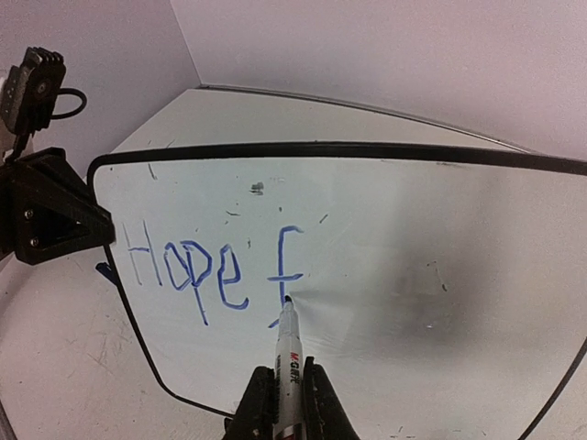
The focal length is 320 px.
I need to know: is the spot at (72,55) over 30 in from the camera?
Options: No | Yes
No
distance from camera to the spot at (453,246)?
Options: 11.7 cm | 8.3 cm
11.7 cm
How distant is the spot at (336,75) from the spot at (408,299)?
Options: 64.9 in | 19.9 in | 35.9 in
19.9 in
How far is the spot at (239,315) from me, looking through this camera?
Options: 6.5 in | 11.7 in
6.5 in
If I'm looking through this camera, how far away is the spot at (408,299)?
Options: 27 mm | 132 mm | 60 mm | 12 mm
132 mm
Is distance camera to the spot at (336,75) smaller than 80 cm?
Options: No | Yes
Yes
